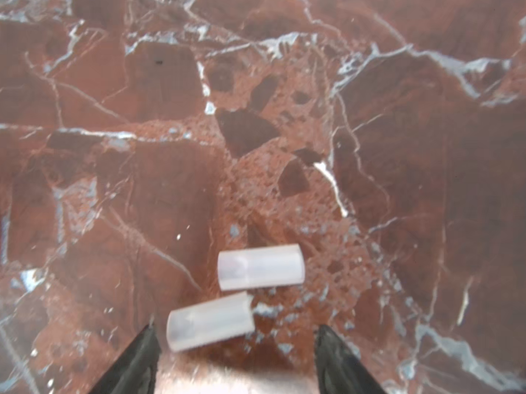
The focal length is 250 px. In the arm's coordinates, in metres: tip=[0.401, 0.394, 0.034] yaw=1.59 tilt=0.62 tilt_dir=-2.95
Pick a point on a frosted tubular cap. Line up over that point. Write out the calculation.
Frosted tubular cap: pixel (260, 266)
Going straight down, the gripper lands at: (233, 324)
Error right in the picture ≈ 0.011 m
Error up in the picture ≈ 0.022 m
Picture right, in the arm's axes = (cos(yaw), sin(yaw)) = (cos(1.59), sin(1.59)) = (-0.019, 1.000)
Picture up, in the arm's axes = (-sin(yaw), cos(yaw)) = (-1.000, -0.019)
Move = error right * picture right + error up * picture up = 0.011 * (-0.019, 1.000) + 0.022 * (-1.000, -0.019) = (-0.022, 0.011) m
Goal = tip + move = (0.401, 0.394) + (-0.022, 0.011) = (0.379, 0.405) m
Distance to move = sqrt((-0.022)^2 + 0.011^2) = 0.025 m
Lined up before moving (within 0.02 m)? 0.025 >= 0.02, so no
